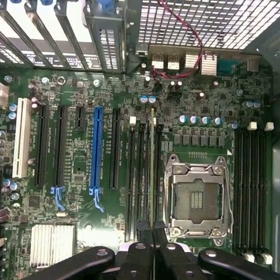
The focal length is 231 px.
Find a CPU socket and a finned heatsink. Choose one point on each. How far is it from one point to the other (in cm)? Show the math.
CPU socket: pixel (195, 199), depth: about 26.1 cm
Finned heatsink: pixel (53, 245), depth: about 24.5 cm
Gap in the image plane: about 16.3 cm
Depth gap = 26.1 - 24.5 = 1.6 cm
Distance = sqrt(gap in the image plane^2 + depth gap^2) = sqrt(16.3^2 + 1.6^2) = 16.4 cm
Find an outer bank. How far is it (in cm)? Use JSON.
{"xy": [253, 186], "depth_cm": 26.3}
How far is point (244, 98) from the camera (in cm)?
27.5
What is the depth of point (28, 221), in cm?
25.2
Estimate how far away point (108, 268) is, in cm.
8.8
